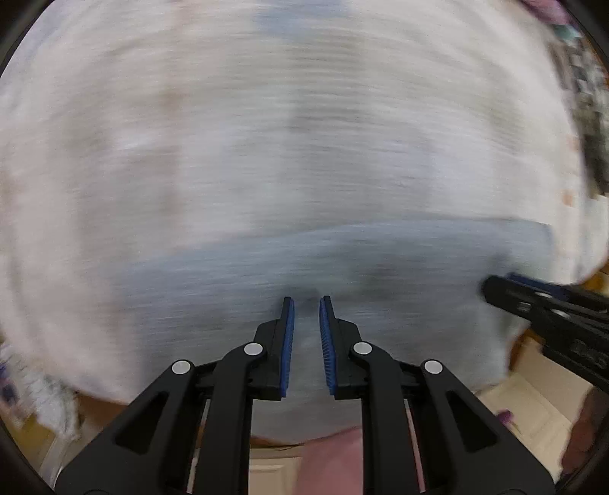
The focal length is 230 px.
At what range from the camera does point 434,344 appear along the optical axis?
164 mm

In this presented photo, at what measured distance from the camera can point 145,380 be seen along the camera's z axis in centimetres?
14.2

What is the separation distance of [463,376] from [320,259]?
0.189 m

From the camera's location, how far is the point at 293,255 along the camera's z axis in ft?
0.498

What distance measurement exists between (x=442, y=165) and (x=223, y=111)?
15.1cm

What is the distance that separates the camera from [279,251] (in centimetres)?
15.1

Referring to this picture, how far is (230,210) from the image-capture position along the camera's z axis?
0.133 metres

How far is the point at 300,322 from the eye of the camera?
155 millimetres

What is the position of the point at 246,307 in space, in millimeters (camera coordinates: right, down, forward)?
(-40, 39, 153)

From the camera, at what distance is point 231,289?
0.150 metres

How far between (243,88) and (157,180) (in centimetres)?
8.2

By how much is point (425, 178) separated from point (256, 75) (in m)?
0.132

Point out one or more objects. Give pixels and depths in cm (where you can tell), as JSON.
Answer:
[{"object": "pale patterned bed cover", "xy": [267, 133], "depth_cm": 12.8}, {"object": "grey garment", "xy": [381, 267], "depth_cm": 15.4}, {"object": "dark patterned cloth", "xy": [586, 114]}]

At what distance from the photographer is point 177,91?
119 millimetres

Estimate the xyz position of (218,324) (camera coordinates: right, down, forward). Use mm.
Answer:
(-62, 54, 154)
